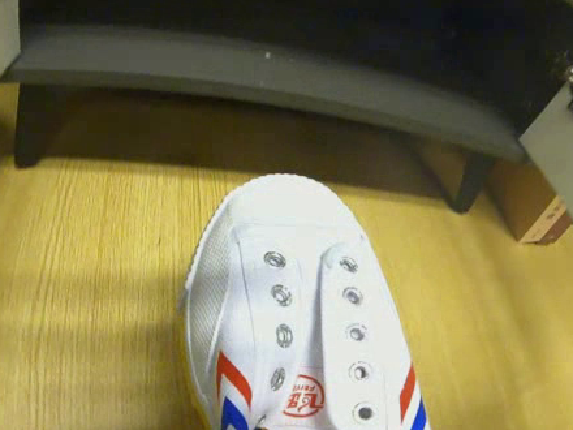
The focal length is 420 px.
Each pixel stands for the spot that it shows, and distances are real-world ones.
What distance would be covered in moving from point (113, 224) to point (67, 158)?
0.285 feet

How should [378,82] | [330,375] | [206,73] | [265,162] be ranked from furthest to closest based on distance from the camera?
[265,162] > [378,82] > [206,73] > [330,375]

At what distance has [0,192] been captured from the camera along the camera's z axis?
26.3cm

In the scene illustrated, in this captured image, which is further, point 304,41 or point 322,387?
point 304,41

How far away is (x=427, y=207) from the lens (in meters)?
0.455

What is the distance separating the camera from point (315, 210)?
0.191 metres

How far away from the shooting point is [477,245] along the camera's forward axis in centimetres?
45.2

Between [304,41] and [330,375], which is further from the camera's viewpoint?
[304,41]

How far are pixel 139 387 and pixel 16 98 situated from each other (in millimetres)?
328

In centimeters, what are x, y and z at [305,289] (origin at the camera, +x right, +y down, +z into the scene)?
(0.8, 3.4, 16.6)

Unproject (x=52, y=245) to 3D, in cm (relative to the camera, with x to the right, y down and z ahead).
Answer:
(-16.0, 2.1, 25.4)

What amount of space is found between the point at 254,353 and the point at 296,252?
0.054 metres

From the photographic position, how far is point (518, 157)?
0.349 m

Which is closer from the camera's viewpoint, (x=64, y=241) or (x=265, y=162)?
(x=64, y=241)

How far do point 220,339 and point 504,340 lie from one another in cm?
35.2

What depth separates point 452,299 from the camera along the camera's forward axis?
37.5 cm

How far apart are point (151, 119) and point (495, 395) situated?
43.9 centimetres

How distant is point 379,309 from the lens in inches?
6.63

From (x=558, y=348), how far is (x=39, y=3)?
2.145ft

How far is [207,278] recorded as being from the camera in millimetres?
160

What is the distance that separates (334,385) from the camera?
0.141 m

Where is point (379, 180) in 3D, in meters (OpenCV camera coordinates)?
(0.103, -0.044, 0.450)

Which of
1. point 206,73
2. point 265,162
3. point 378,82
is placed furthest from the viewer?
point 265,162
